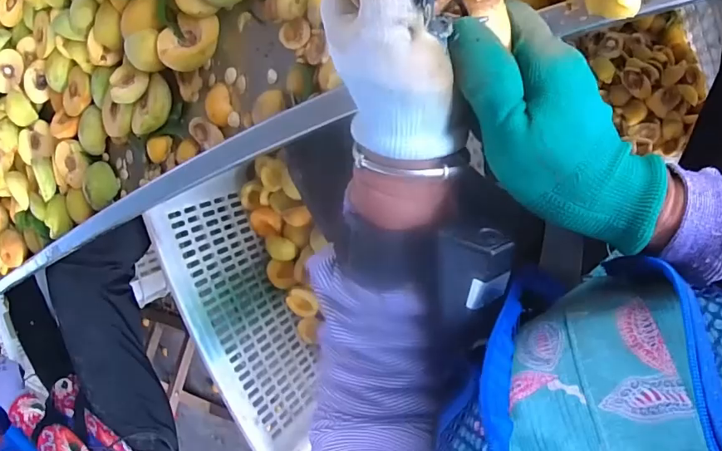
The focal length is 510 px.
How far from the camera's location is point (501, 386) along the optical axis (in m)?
0.206

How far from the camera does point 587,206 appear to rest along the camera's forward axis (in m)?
0.211

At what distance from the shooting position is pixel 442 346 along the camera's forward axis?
268 mm

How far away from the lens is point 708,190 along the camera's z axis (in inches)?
7.94

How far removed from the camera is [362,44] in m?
0.197

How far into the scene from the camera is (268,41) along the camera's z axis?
0.438 metres

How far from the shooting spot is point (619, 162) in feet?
0.682

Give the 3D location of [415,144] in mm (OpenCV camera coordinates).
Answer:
(24, -36, 225)

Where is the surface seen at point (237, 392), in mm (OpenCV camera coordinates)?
(-218, 266, 792)

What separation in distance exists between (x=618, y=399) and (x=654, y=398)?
0.016 metres

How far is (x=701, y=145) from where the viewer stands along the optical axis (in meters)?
0.336

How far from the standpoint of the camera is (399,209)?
0.251 meters

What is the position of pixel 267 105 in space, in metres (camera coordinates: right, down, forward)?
(-0.089, -0.103, 0.448)
